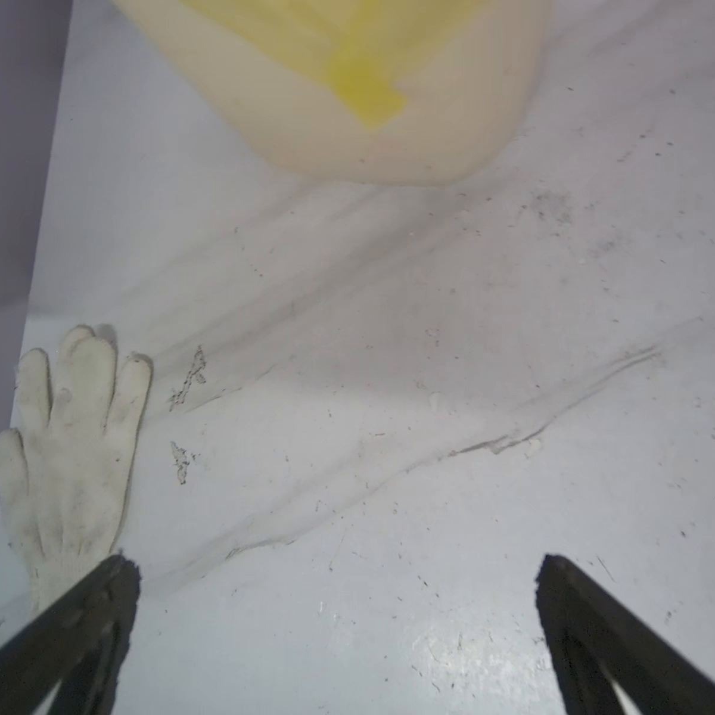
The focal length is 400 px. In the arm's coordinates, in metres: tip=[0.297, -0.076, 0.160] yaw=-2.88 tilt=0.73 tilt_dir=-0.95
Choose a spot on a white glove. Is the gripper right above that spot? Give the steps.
White glove: pixel (61, 463)
Going straight down, the gripper lands at: (412, 502)
Error right in the picture ~ -0.261 m
Error up in the picture ~ 0.019 m
Picture right, in the arm's axes = (cos(yaw), sin(yaw)) = (cos(-2.88), sin(-2.88)) = (-0.966, -0.259)
Picture up, in the arm's axes = (-sin(yaw), cos(yaw)) = (0.259, -0.966)
Move = error right * picture right + error up * picture up = -0.261 * (-0.966, -0.259) + 0.019 * (0.259, -0.966) = (0.257, 0.049) m
Goal = tip + move = (0.297, -0.076) + (0.257, 0.049) = (0.554, -0.027) m
Distance to move = sqrt(0.257**2 + 0.049**2) = 0.262 m
Lined up (within 0.02 m)? 0.262 >= 0.02, so no
